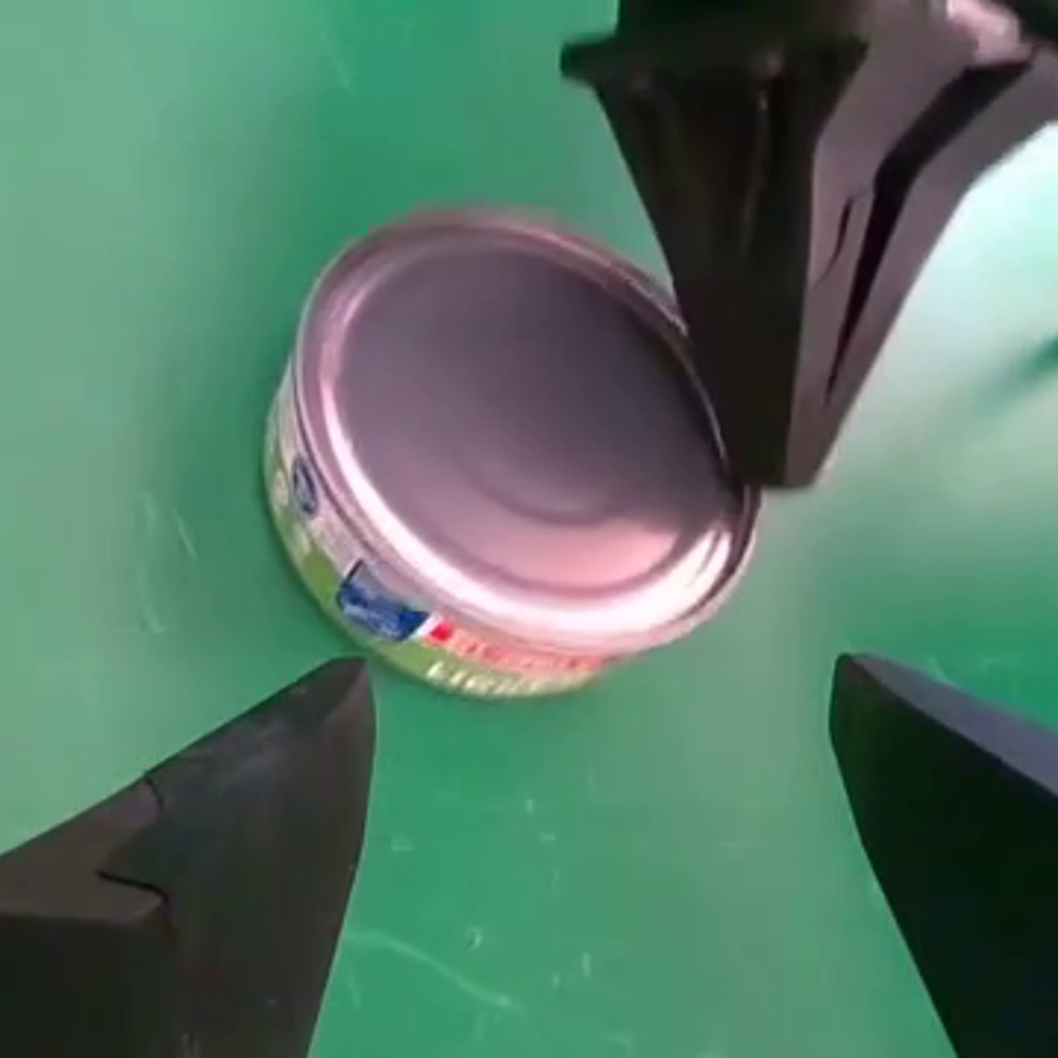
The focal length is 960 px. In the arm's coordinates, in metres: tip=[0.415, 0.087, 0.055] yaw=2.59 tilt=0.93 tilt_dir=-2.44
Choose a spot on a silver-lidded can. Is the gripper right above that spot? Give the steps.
Silver-lidded can: pixel (498, 445)
Spot straight below the gripper: (437, 810)
Offset right in the picture ≈ -0.005 m (as if seen from straight overhead; perspective puts the point's pixel right of the landing spot)
Offset up in the picture ≈ 0.048 m
Picture right, in the arm's axes = (cos(yaw), sin(yaw)) = (cos(2.59), sin(2.59)) = (-0.852, 0.524)
Picture up, in the arm's axes = (-sin(yaw), cos(yaw)) = (-0.524, -0.852)
Move = offset right · picture right + offset up · picture up = -0.005 · (-0.852, 0.524) + 0.048 · (-0.524, -0.852) = (-0.021, -0.044) m
Goal = tip + move = (0.415, 0.087) + (-0.021, -0.044) = (0.394, 0.043) m
Distance to move = √((-0.021)² + (-0.044)²) = 0.049 m
Lined up (within 0.02 m)? 0.049 ≥ 0.02, so no
